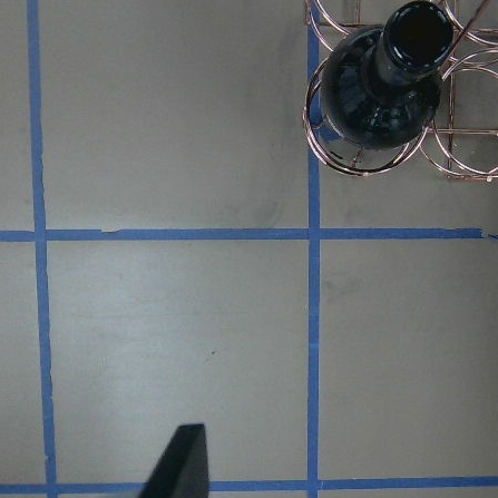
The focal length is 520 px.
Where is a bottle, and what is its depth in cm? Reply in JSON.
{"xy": [380, 90], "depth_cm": 26.8}
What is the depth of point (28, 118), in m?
0.450
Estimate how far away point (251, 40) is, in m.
0.450
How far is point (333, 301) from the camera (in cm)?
47.4
